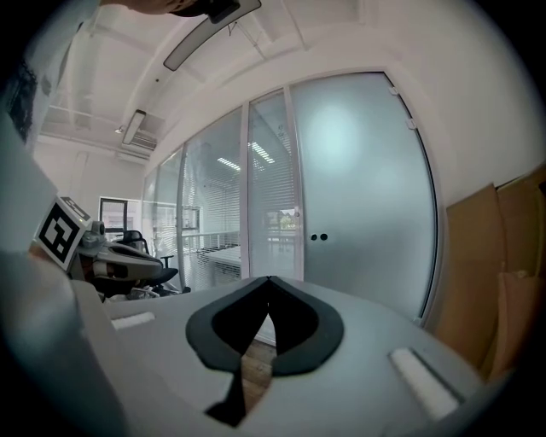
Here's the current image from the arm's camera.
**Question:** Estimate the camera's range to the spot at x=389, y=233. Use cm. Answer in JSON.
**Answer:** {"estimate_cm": 57.0}

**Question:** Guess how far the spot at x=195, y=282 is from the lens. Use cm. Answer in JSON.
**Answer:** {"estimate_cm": 124.1}

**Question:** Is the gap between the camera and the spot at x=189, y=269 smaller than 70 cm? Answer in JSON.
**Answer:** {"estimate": false}

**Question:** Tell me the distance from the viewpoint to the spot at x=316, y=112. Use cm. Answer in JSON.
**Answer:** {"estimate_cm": 77.3}

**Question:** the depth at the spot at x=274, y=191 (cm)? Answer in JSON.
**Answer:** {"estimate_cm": 88.2}

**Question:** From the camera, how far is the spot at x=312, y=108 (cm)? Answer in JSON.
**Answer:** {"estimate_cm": 78.3}

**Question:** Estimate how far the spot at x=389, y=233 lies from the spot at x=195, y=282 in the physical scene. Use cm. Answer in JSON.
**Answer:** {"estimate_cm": 179.9}

